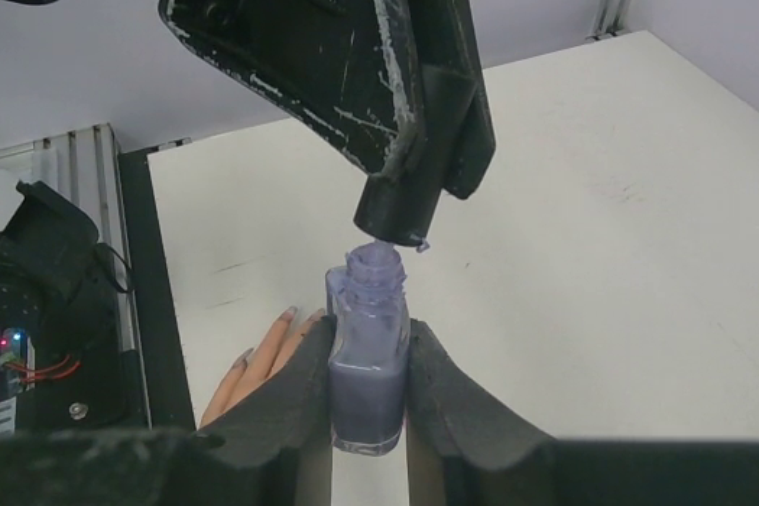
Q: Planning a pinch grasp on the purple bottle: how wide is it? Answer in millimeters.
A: 17 millimetres
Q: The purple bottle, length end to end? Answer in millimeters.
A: 47 millimetres
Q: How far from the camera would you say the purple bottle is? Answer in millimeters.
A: 117 millimetres
